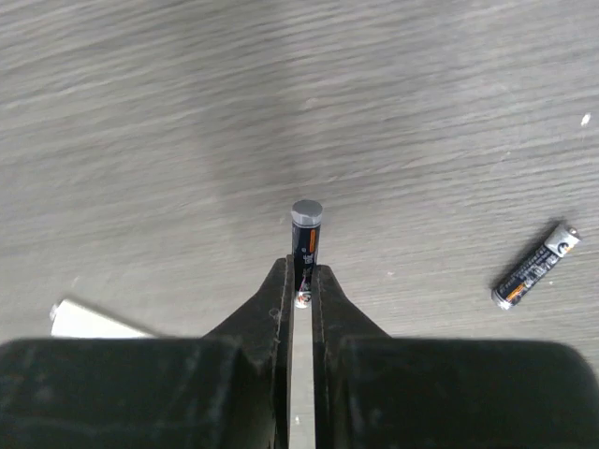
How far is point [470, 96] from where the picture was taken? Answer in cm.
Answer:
13 centimeters.
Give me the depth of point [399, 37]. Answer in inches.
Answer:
5 inches.
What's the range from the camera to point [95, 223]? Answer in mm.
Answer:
176 millimeters.
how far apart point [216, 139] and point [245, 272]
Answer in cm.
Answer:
6 centimeters.
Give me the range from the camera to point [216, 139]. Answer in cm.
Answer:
15 centimeters.
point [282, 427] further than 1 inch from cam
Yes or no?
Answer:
Yes.
